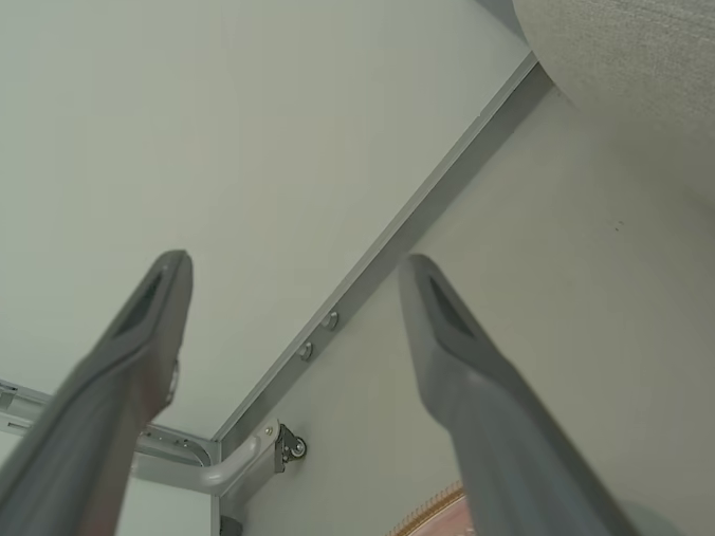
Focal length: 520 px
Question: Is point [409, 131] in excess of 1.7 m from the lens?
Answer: no

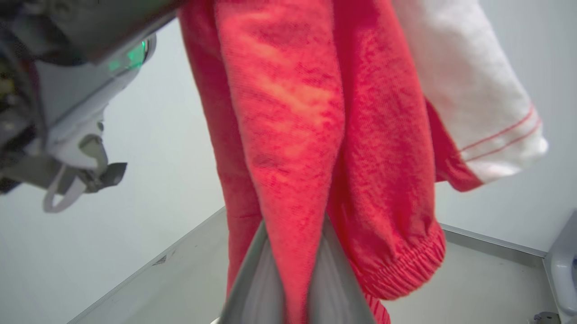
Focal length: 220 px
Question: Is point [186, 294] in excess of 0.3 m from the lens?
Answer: yes

